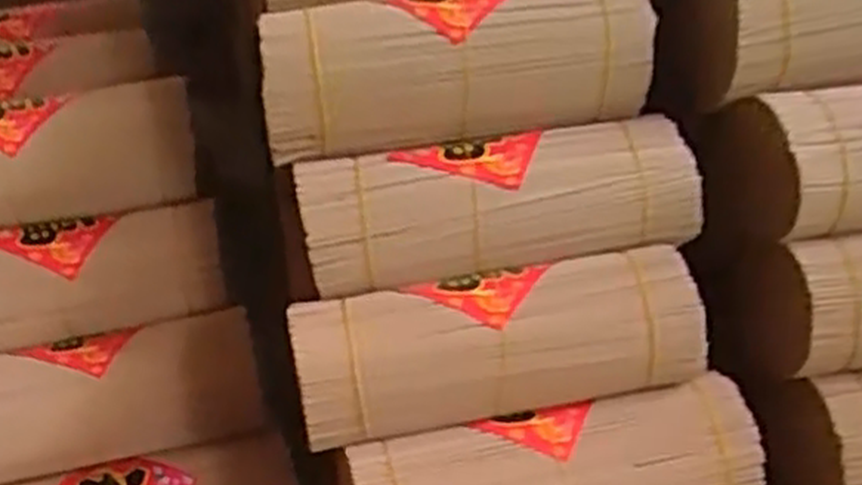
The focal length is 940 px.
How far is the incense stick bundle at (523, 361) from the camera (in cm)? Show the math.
Edges: (296, 379), (703, 311)
Real size ≈ 33.0 cm
Size in pixels = √((703 - 296)² + (379 - 311)²) = 413 px
Depth = focal length × real size / size in pixels = 940 × 33.0 / 413 = 75.1 cm
